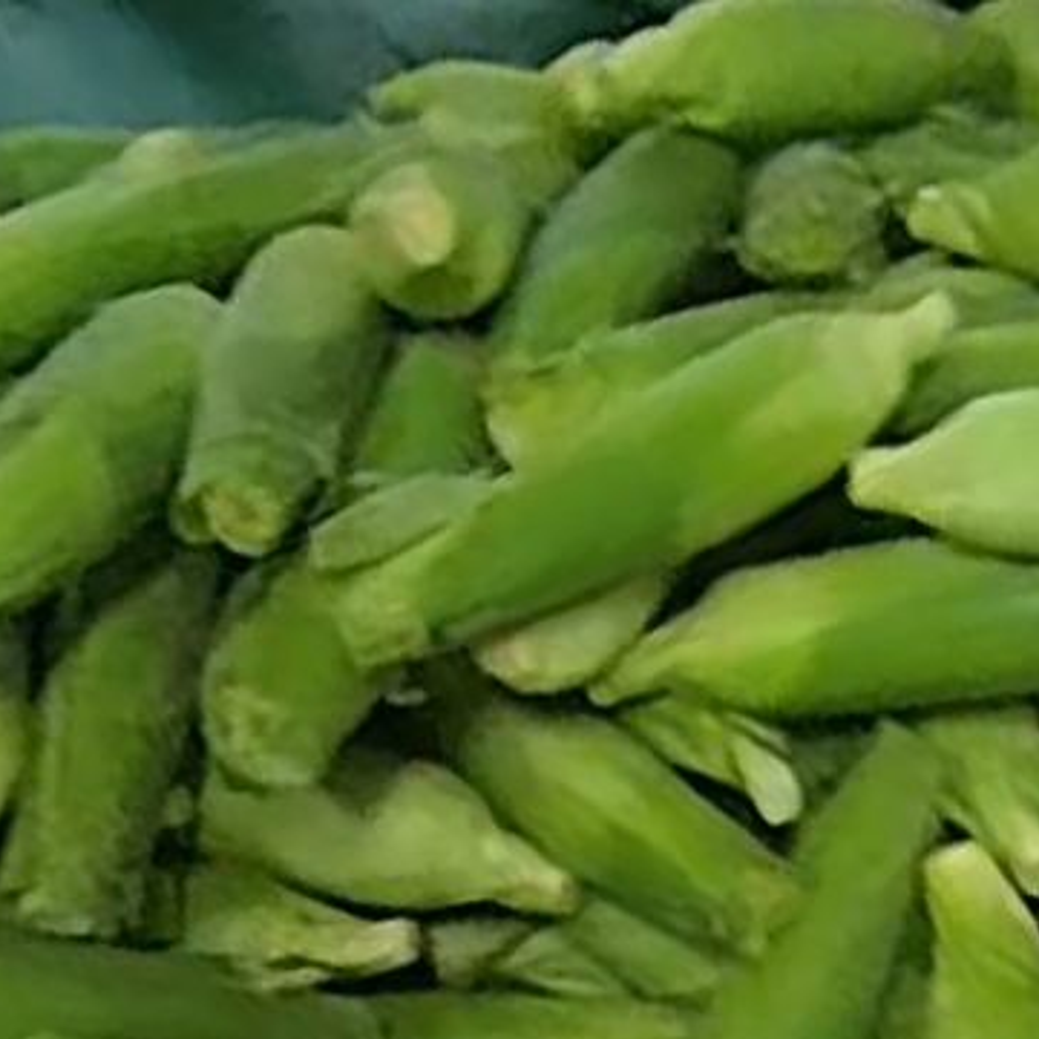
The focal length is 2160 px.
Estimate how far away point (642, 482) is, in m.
0.67
